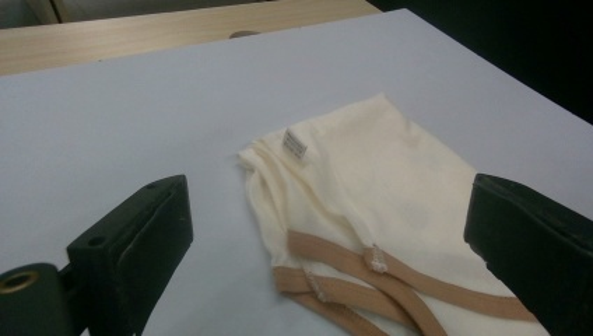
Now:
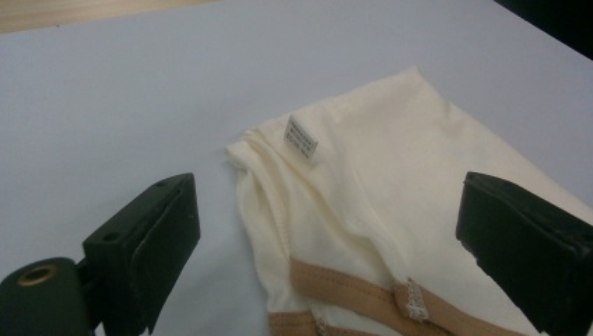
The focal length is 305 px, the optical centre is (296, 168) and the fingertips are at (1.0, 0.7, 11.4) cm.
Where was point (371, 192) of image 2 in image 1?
[347, 186]
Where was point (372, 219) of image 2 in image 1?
[348, 204]
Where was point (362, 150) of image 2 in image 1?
[341, 156]
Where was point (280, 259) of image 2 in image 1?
[279, 232]
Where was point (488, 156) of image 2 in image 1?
[440, 161]
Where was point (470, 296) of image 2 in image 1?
[420, 259]
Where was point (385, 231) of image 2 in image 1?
[357, 213]
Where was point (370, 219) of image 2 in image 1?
[346, 204]
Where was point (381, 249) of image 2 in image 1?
[353, 225]
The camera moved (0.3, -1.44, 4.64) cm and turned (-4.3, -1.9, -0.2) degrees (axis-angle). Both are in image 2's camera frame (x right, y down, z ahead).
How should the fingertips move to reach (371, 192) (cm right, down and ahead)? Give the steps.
Match in image 1: (347, 186)
Lens distortion: small
Corrected for the turn = (347, 186) rotated by (4.3, 1.9, 0.2) degrees = (357, 163)
Shift in y = 163 - 192 = -29 px
Pixels from centre = 163 - 168 = -5 px
Depth = (focal length · move down - pixels from centre · move ahead) / shift = (305 · (-1.44) - (-5) · 4.64) / (-29) = (-439.2 - (-23.2)) / (-29) = -416 / (-29) = 14.3 cm
Right of the camera = (x - centre x) · depth / focal length = (371 - 296) · 14.3 / 305 = 3.5 cm
Down from the camera = (y - centre y) · depth / focal length = (192 - 168) · 14.3 / 305 = 1.1 cm
From the fingertips = (right, down, depth) - fingertips = (3.5, 1.1, 14.3) - (1.0, 0.7, 11.4) = (2.5, 0.4, 2.9) cm
Between the fingers? no
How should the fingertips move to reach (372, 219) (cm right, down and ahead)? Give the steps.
Match in image 1: (348, 204)
Lens distortion: small
Corrected for the turn = (348, 204) rotated by (4.3, 1.9, 0.2) degrees = (358, 181)
Shift in y = 181 - 219 = -38 px
Pixels from centre = 181 - 168 = 13 px
Depth = (focal length · move down - pixels from centre · move ahead) / shift = (305 · (-1.44) - 13 · 4.64) / (-38) = (-439.2 - 60.32) / (-38) = -499.52 / (-38) = 13.1 cm
Right of the camera = (x - centre x) · depth / focal length = (372 - 296) · 13.1 / 305 = 3.3 cm
Down from the camera = (y - centre y) · depth / focal length = (219 - 168) · 13.1 / 305 = 2.2 cm
From the fingertips = (right, down, depth) - fingertips = (3.3, 2.2, 13.1) - (1.0, 0.7, 11.4) = (2.3, 1.5, 1.7) cm
Between the fingers? no
